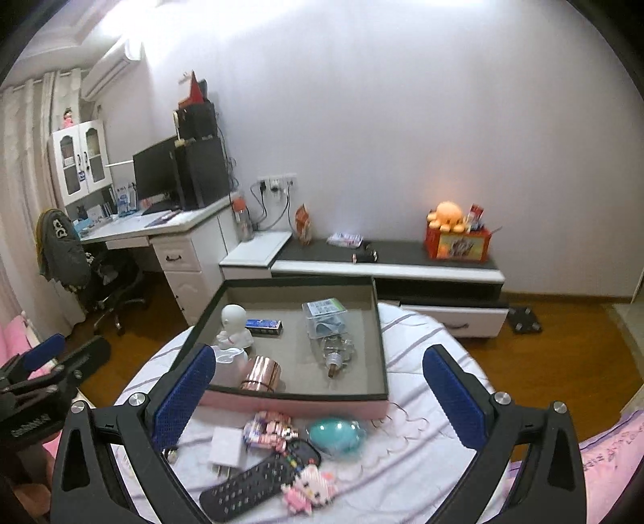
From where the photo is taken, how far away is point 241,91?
3.576 feet

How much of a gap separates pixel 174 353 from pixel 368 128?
1265 mm

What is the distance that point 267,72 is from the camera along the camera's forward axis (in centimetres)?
101.1

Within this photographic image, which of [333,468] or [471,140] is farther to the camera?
[471,140]

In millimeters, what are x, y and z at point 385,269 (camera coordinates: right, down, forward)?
(316, -33, 1122)

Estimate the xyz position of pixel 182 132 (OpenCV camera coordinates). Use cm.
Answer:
(-70.6, -75.6, 100.1)

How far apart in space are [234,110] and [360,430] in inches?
61.66

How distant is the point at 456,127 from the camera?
97.3 centimetres

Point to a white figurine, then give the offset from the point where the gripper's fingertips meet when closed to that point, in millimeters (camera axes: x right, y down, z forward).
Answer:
(234, 329), offset (-124, 42, 218)

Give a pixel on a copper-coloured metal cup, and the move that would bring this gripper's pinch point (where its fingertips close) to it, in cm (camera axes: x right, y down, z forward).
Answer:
[262,373], offset (-7.0, 8.5, 16.0)

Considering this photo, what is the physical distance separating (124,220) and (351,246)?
170.4 cm

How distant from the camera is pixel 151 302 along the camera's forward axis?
175.0 centimetres

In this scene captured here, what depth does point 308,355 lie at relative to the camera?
0.358 m

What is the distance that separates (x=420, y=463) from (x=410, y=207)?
1.287 metres

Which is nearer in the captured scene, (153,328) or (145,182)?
(145,182)

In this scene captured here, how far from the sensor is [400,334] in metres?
0.374

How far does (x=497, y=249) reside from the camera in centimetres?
124.0

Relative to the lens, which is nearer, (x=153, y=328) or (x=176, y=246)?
(x=176, y=246)

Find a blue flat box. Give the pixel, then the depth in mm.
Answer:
[264, 325], 398 mm

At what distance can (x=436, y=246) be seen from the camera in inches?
44.72

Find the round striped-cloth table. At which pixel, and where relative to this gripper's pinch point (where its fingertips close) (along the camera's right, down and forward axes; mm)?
(423,456), offset (117, 165, 76)
